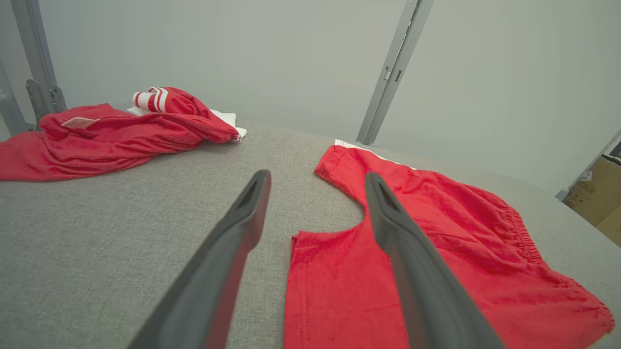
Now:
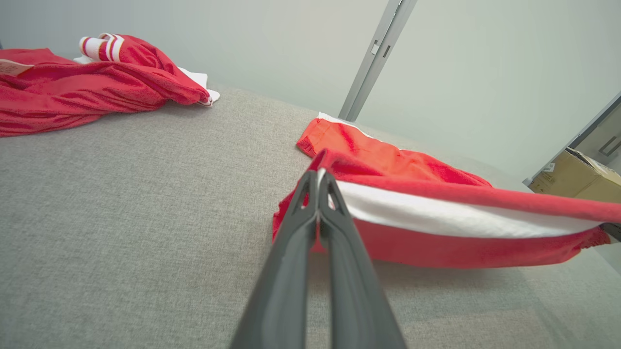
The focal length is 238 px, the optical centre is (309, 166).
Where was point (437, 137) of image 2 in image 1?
[459, 153]
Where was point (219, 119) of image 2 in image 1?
[247, 153]
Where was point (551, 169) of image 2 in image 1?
[588, 178]
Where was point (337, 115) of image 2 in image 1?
[356, 138]
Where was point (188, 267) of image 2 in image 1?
hidden
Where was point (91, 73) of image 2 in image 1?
[144, 123]
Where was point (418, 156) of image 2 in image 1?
[432, 175]
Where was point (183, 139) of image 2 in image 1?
[218, 172]
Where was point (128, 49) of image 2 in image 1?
[171, 100]
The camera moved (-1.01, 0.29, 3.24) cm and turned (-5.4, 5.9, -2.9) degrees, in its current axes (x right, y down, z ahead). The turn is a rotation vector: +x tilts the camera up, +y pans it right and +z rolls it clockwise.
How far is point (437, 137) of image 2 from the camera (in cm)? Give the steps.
Match in image 1: (459, 153)
Lens distortion: small
With the camera's turn undone = (459, 153) rotated by (5.4, -5.9, 2.9) degrees = (429, 138)
Parallax in x = 429 - 437 = -8 px, too small to triangulate
Estimated depth: about 86.5 cm
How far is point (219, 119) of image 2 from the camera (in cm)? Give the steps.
Match in image 1: (247, 153)
Lens distortion: small
With the camera's turn undone = (247, 153) rotated by (5.4, -5.9, 2.9) degrees = (221, 126)
Parallax in y = 126 - 119 = 7 px, too small to triangulate
Estimated depth: about 30.2 cm
